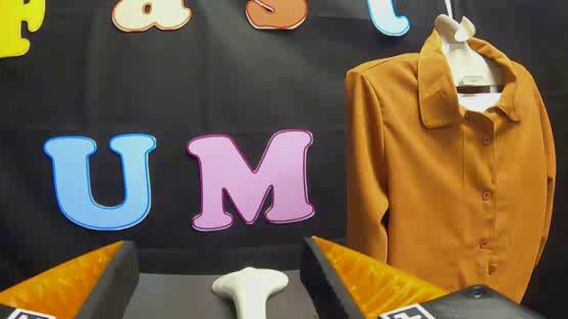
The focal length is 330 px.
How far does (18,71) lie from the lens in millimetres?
736

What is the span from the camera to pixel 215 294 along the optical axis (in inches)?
20.35

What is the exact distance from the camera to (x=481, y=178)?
474 mm

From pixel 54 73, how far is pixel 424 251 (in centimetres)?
102.7

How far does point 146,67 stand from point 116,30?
6.65 inches

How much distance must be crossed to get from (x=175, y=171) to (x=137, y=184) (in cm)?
11.9

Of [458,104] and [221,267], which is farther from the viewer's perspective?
[221,267]

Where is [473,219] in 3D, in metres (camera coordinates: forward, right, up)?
(0.476, 0.312, -0.125)

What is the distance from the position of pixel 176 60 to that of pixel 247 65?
0.206 meters

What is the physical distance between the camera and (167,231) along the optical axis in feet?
2.929

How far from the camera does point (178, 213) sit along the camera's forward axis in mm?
898

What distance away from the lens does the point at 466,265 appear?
0.473m

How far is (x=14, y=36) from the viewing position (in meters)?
0.717

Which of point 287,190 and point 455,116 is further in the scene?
point 287,190

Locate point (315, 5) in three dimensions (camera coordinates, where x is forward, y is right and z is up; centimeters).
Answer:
(98.1, 12.2, 56.5)

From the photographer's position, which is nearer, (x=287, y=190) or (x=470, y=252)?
(x=470, y=252)

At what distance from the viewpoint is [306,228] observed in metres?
0.991

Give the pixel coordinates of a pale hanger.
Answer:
(464, 60)

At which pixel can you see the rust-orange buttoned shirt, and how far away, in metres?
(448, 171), 0.465 metres
